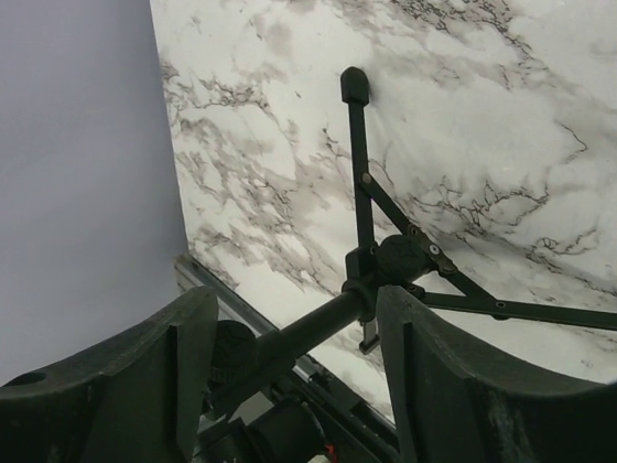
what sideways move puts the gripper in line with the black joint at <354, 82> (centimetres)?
Right: 2.9 cm.
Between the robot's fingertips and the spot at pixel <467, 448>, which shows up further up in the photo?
The robot's fingertips.
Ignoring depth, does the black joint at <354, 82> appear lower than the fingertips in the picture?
Nope.
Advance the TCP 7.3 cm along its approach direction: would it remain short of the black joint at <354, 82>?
Yep.
